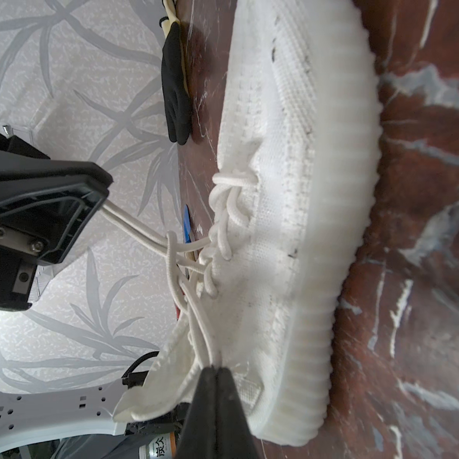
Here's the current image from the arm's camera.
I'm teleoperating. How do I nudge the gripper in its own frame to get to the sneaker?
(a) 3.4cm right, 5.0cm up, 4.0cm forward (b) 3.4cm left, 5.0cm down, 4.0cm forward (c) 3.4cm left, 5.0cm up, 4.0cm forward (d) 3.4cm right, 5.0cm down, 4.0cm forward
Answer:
a
